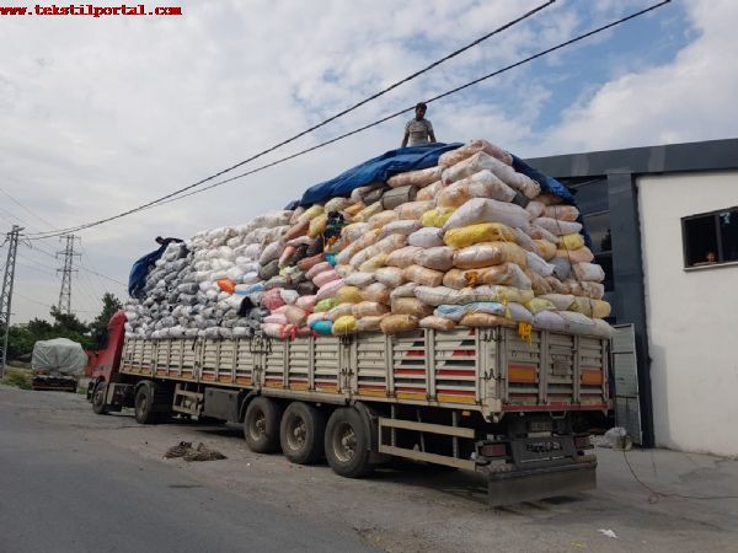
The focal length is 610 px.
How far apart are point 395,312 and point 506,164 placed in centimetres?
217

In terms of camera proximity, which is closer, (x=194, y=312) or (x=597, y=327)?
(x=597, y=327)

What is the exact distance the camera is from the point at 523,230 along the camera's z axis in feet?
22.9

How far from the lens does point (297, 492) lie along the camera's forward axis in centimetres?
681

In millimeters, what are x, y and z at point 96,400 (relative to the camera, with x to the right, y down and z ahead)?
(-7057, 3202, 15891)

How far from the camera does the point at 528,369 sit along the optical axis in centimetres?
643

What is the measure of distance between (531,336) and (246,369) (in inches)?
206

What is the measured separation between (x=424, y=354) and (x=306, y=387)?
246cm

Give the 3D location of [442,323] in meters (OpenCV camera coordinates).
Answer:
(0.78, 0.50, 6.54)

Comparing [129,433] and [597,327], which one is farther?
[129,433]

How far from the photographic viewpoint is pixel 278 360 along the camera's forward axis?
30.6 feet

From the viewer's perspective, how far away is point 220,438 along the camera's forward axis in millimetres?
11641

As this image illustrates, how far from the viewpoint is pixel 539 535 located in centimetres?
550

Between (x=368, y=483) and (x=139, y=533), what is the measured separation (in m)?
3.21

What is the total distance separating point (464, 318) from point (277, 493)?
2.79m

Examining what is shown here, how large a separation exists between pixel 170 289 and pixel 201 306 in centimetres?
187

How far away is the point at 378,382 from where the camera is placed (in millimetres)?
7473

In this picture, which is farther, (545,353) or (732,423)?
(732,423)

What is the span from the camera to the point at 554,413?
7.02 meters

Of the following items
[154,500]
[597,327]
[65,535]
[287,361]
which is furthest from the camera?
[287,361]

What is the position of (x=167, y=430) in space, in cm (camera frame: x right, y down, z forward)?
(-409, 314, 1248)

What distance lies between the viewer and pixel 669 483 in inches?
335

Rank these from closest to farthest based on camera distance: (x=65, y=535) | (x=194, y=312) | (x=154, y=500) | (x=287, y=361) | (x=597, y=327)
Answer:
1. (x=65, y=535)
2. (x=154, y=500)
3. (x=597, y=327)
4. (x=287, y=361)
5. (x=194, y=312)
